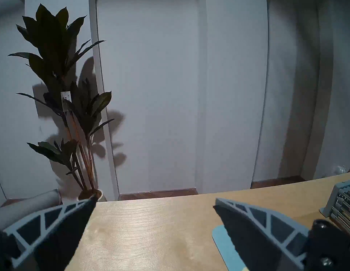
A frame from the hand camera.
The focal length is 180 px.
What is the distance between the camera and the cutting board located at (223, 238)?
1: 0.3 m
2: 0.2 m
3: 1.5 m
4: 0.7 m
1
What is the distance between the camera and the point at (47, 190)?
1: 2.6 m
2: 4.2 m
3: 6.8 m
4: 1.6 m
4
What is the distance between the camera and the point at (192, 94)?
1: 0.5 m
2: 0.9 m
3: 1.5 m
4: 0.3 m
3
